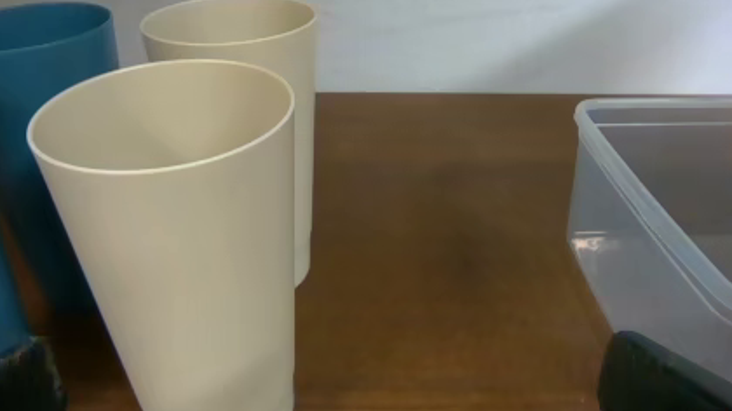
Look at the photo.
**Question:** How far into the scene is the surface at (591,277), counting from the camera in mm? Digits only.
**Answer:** 369

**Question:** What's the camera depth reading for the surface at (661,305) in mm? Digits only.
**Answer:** 279

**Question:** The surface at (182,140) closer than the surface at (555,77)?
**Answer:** Yes

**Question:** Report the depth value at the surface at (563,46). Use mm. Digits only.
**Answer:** 601

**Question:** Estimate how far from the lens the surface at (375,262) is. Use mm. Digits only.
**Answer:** 386

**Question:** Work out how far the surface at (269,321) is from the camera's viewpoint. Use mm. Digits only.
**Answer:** 217

